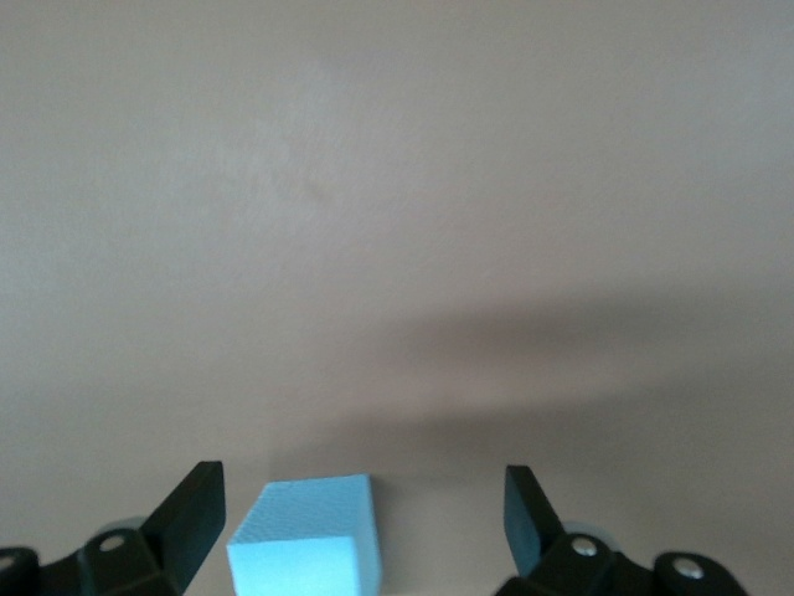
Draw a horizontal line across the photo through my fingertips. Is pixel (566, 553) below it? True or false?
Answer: true
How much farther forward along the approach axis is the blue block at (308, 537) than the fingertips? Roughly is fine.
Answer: 3 cm
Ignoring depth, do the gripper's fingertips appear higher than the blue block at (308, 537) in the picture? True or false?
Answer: true
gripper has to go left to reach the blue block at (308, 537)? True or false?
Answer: true
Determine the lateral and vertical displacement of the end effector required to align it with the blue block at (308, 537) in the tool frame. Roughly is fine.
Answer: left by 3 cm and down by 4 cm
